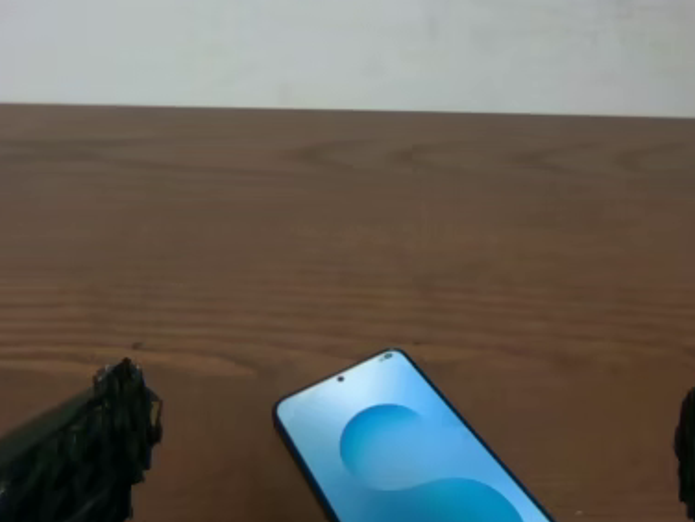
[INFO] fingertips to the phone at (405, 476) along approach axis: 11.1 centimeters.
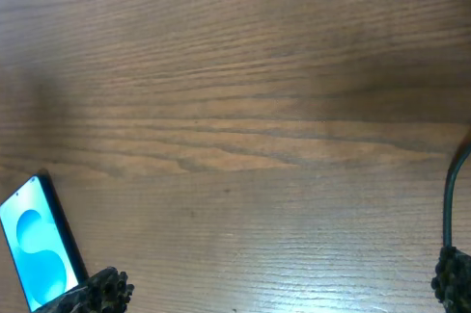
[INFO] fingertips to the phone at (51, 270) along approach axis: 16.2 centimeters.
